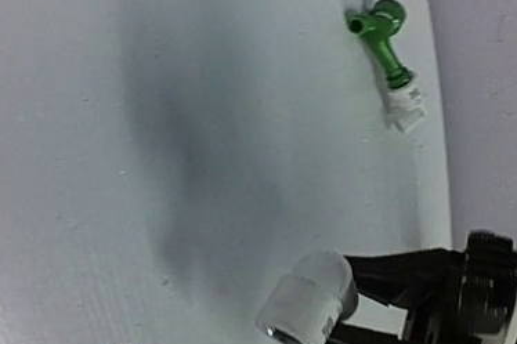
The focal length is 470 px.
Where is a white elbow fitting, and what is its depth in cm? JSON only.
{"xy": [315, 296], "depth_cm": 23.3}
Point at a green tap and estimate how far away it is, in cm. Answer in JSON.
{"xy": [376, 25], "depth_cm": 47.4}
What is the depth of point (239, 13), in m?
0.324
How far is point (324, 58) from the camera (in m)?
0.420
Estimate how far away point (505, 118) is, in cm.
71.4
